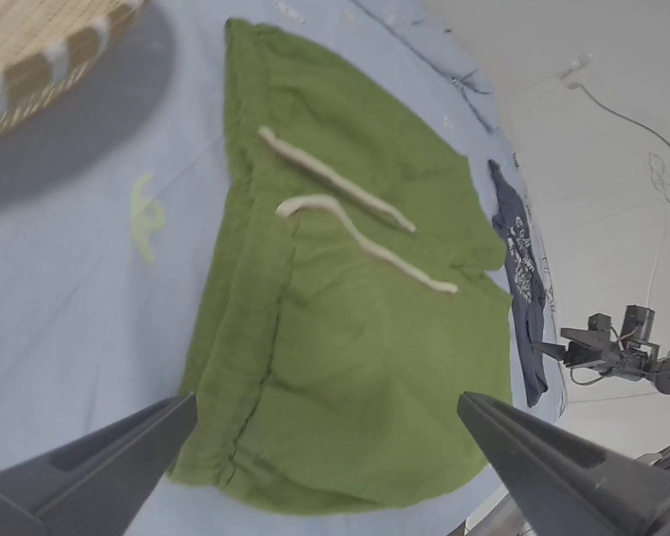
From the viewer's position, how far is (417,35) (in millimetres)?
571

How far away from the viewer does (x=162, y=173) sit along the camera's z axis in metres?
0.154

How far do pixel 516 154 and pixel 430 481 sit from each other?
1371 mm

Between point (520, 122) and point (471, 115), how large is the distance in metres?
0.586

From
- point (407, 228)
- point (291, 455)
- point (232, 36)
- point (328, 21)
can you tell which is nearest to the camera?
point (291, 455)

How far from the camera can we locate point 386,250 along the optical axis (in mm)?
260

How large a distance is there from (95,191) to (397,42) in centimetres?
69.2

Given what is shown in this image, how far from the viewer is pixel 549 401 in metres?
0.632

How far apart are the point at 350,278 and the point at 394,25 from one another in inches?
26.60

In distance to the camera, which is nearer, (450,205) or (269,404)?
(269,404)

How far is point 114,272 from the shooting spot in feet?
0.412

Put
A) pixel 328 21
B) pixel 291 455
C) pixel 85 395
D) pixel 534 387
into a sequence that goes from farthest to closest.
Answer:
pixel 534 387 > pixel 328 21 > pixel 291 455 > pixel 85 395

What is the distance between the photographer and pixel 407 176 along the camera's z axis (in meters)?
0.332

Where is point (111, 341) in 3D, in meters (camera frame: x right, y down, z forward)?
(-0.113, 0.038, 0.117)

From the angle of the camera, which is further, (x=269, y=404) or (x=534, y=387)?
(x=534, y=387)

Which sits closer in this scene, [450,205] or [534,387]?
[450,205]

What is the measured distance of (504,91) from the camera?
1198mm

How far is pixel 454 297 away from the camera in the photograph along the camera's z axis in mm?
340

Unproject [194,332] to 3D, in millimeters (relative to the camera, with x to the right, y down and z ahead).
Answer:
(-72, 34, 135)

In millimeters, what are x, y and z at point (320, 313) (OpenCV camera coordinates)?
(-8, 27, 164)

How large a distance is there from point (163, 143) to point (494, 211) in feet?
2.216

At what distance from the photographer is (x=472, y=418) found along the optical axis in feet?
0.275

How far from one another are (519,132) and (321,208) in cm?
140.4
